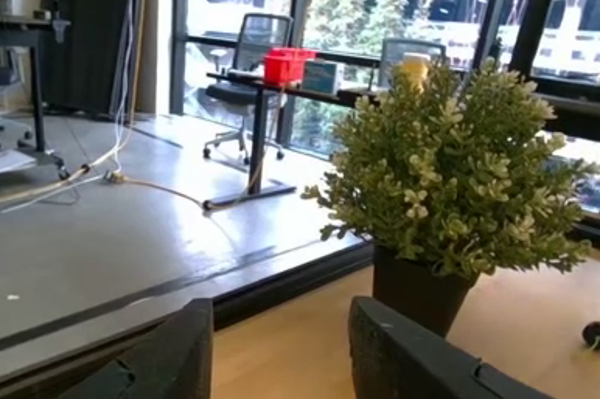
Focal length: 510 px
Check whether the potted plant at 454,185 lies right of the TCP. Yes
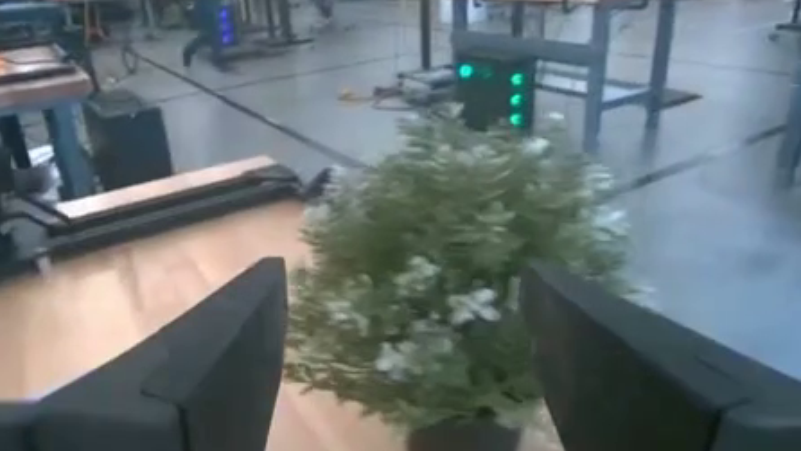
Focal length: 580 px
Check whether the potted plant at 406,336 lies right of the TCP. Yes
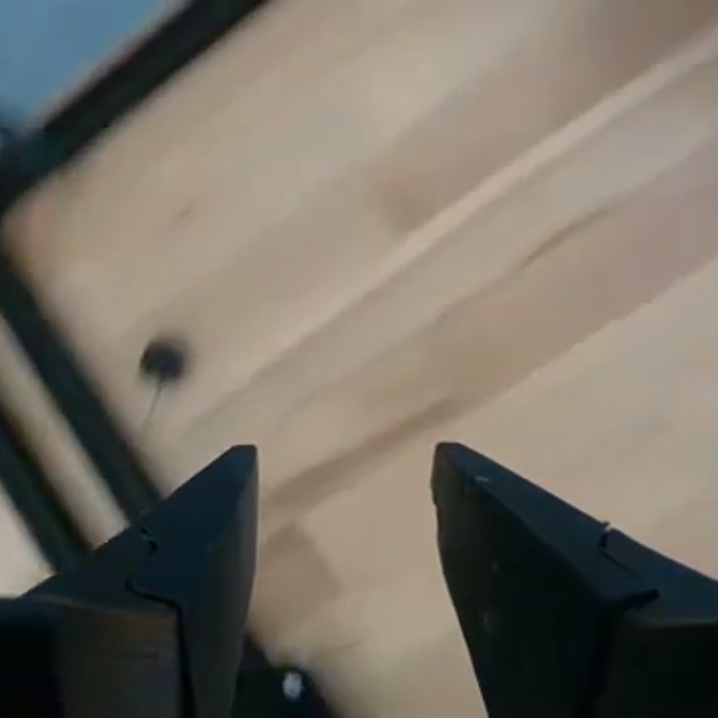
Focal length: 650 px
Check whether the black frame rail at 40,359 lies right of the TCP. No
